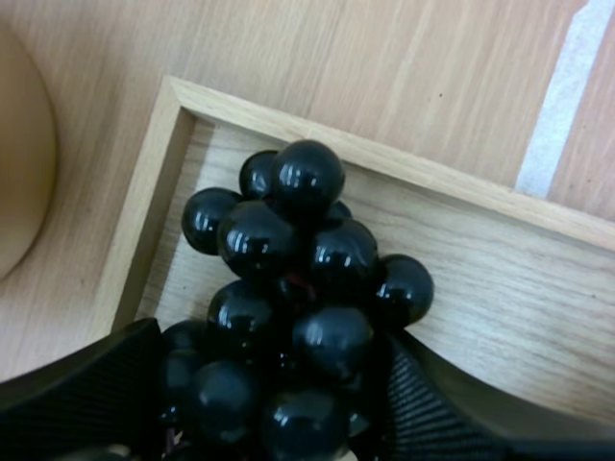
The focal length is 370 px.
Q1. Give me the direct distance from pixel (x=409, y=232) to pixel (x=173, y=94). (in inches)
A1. Straight line: 3.5 inches.

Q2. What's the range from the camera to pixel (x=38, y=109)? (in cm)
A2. The camera is 13.0 centimetres from pixel (x=38, y=109).

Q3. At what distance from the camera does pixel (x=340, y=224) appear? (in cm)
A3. Roughly 9.1 centimetres from the viewpoint.

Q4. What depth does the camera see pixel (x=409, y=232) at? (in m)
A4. Around 0.127 metres.

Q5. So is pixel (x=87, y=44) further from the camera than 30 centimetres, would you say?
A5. no

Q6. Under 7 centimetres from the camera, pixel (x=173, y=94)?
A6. no

